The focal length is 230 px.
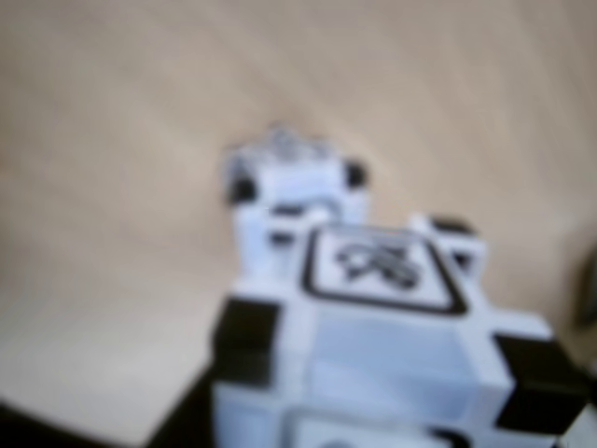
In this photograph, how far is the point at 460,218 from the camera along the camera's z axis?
0.18 m

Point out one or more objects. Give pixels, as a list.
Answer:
- held cube (382, 336)

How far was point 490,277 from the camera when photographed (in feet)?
0.63
